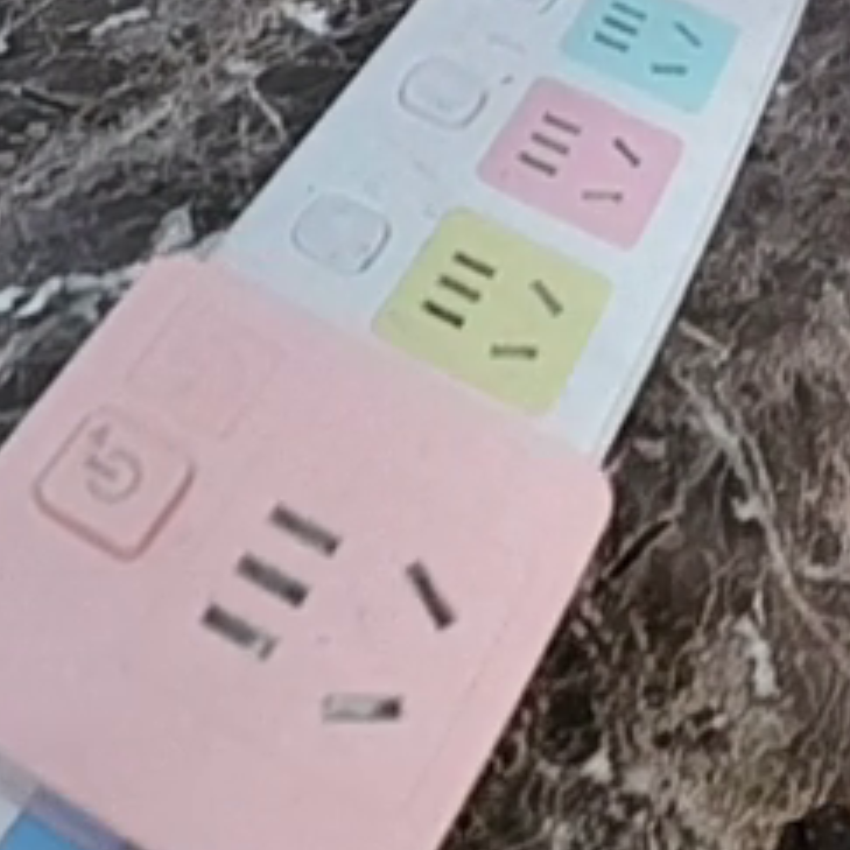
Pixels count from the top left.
Q: If the power strip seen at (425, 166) were moved to the other side of the pink adapter, which way would it travel in the picture, right or left?
A: left
Q: Using the usual image convention with the origin at the top-left corner, which has a greater row index: the pink adapter or the power strip?
A: the pink adapter
Q: If a scanner read the photo column by column starting from the right, which would it reach first: the power strip or the pink adapter?
A: the power strip
Q: Suppose one were moved onto the camera's line of sight to the other, both keeping their distances. Which of the pink adapter or the power strip would be blocked?
A: the power strip
Q: Suppose the power strip and the pink adapter were aligned directly in front of the lens, one behind the other. Which would be hidden, the power strip or the pink adapter?
A: the power strip
